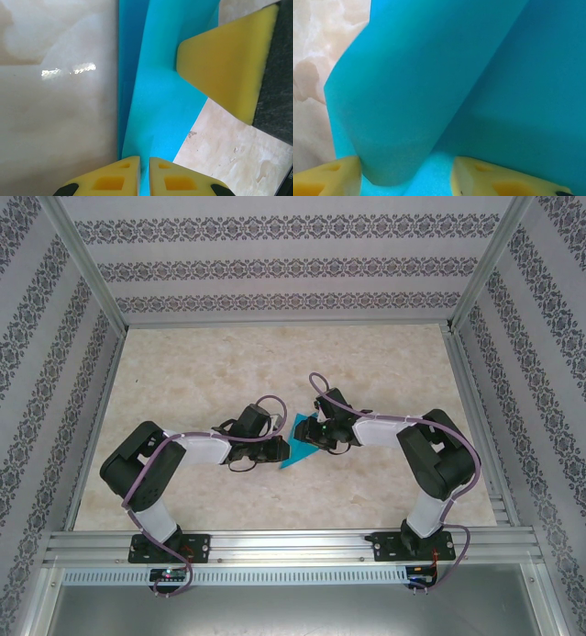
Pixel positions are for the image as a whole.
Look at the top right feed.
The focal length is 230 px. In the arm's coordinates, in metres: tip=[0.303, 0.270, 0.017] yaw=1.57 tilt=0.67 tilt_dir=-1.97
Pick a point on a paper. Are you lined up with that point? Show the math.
Paper: at (443, 52)
Going straight down, the gripper lands at: (410, 165)
Gap right in the picture: about 0.014 m
Gap up in the picture: about 0.046 m
Picture right, in the arm's axes = (cos(yaw), sin(yaw)) = (cos(1.57), sin(1.57)) = (0.001, 1.000)
Picture up, in the arm's axes = (-sin(yaw), cos(yaw)) = (-1.000, 0.001)
Move = gap right * picture right + gap up * picture up = 0.014 * (0.001, 1.000) + 0.046 * (-1.000, 0.001) = (-0.046, 0.014) m
Target = tip + move = (0.303, 0.270) + (-0.046, 0.014) = (0.257, 0.284) m
Length of the move = sqrt((-0.046)^2 + 0.014^2) = 0.048 m
Lined up (within 0.02 m)? 0.048 >= 0.02, so no
